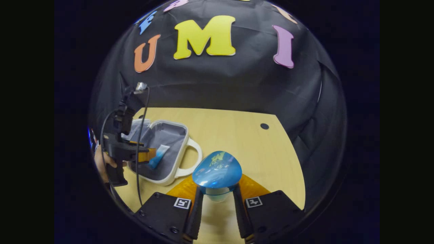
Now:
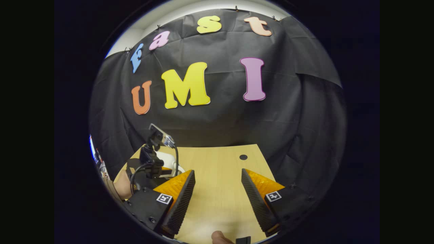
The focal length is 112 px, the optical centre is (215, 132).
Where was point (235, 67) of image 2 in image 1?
[266, 29]
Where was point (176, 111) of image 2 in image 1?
[188, 62]
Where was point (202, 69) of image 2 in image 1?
[229, 22]
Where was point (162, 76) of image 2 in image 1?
[175, 27]
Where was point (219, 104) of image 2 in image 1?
[245, 58]
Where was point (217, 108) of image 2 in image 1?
[242, 62]
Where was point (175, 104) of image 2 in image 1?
[188, 53]
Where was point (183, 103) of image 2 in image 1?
[199, 52]
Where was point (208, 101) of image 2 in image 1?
[232, 53]
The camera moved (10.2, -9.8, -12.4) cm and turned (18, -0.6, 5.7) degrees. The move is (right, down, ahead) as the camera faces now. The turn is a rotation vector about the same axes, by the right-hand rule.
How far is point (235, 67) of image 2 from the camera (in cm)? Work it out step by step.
Same point in image 1: (266, 29)
Lens distortion: too large to triangulate
Depth ≈ 59.4 cm
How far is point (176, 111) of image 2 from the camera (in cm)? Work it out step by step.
Same point in image 1: (188, 62)
Lens distortion: too large to triangulate
Depth ≈ 76.6 cm
